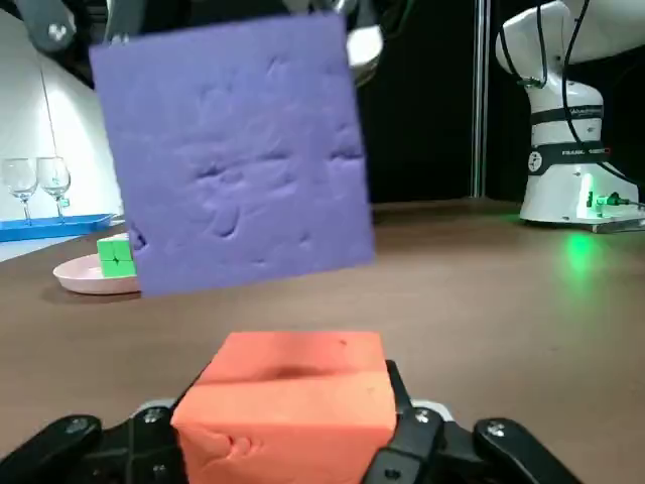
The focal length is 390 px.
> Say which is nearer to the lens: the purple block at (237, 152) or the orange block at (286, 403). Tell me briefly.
It's the purple block.
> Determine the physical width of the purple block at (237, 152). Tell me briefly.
5.6cm, roughly.
